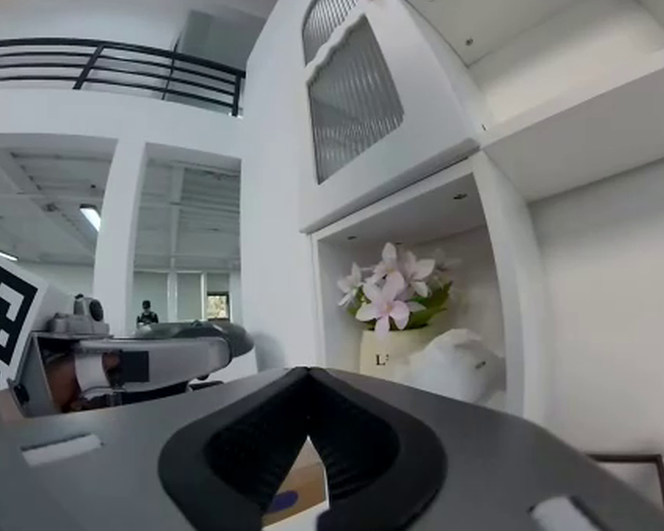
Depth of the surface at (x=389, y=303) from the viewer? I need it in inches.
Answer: 11 in
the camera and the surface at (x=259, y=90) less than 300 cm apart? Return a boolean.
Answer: true
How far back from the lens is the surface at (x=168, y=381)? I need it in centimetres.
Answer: 12 cm
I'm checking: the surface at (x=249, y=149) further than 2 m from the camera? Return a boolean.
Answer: false
